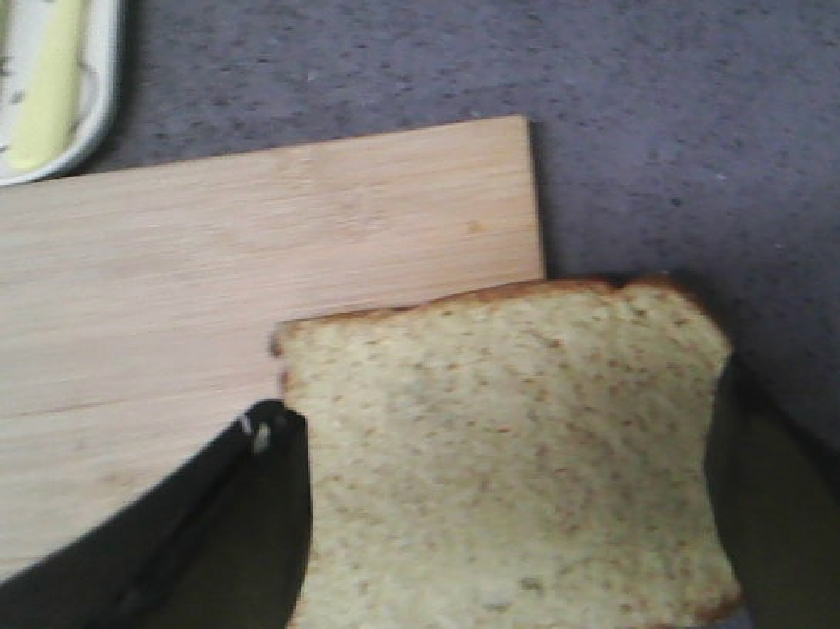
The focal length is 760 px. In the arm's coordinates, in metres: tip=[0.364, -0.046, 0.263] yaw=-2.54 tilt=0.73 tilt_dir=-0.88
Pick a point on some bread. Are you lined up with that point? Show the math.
Bread: pixel (501, 452)
Where the gripper would land if it went straight down: (538, 490)
Error right in the picture ≈ -0.011 m
Error up in the picture ≈ 0.011 m
Picture right, in the arm's axes = (cos(yaw), sin(yaw)) = (cos(-2.54), sin(-2.54)) = (-0.824, -0.566)
Picture up, in the arm's axes = (-sin(yaw), cos(yaw)) = (0.566, -0.824)
Move = error right · picture right + error up · picture up = -0.011 · (-0.824, -0.566) + 0.011 · (0.566, -0.824) = (0.015, -0.003) m
Goal = tip + move = (0.364, -0.046) + (0.015, -0.003) = (0.379, -0.049) m
Length of the move = √(0.015² + (-0.003)²) = 0.015 m
Lined up (within 0.02 m)? 0.015 < 0.02, so yes
